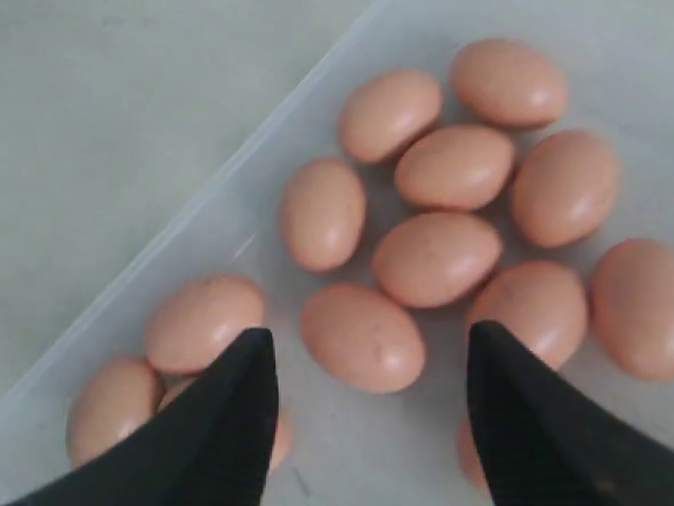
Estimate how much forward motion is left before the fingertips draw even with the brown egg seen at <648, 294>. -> Approximately 96 millimeters.
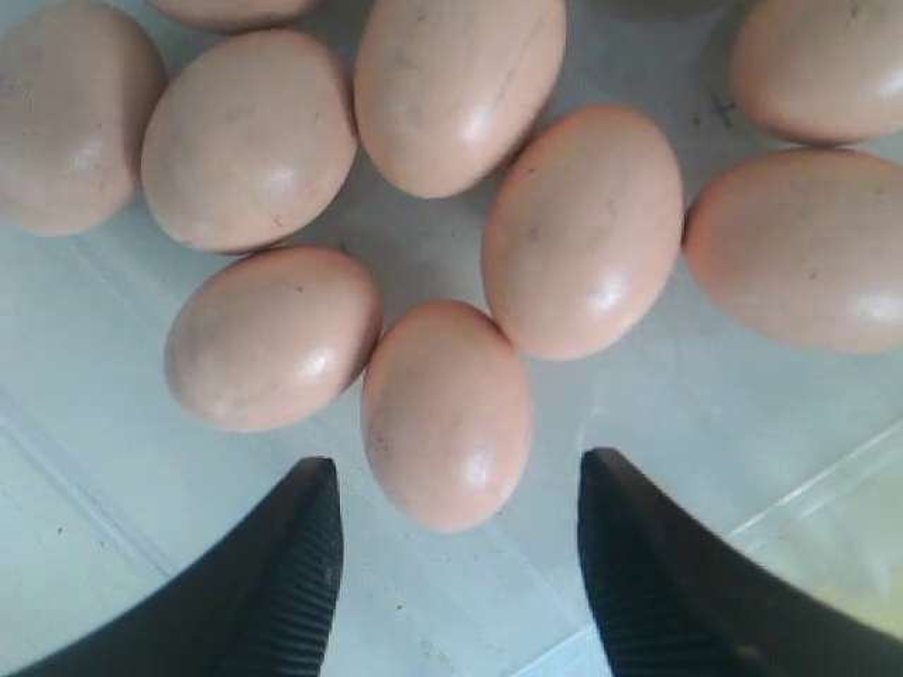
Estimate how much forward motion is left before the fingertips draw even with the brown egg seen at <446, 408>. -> Approximately 41 millimeters.
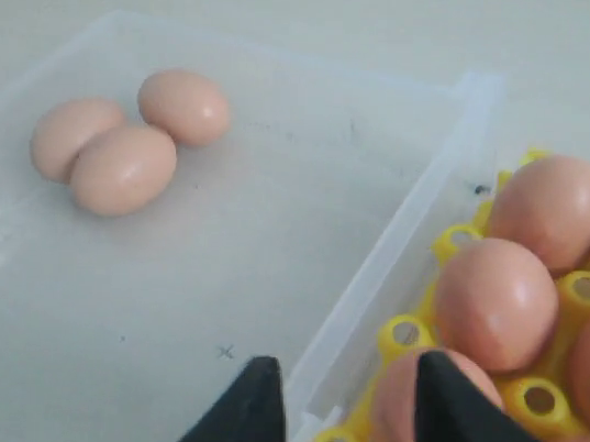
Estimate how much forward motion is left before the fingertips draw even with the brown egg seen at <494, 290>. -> Approximately 57 millimeters.
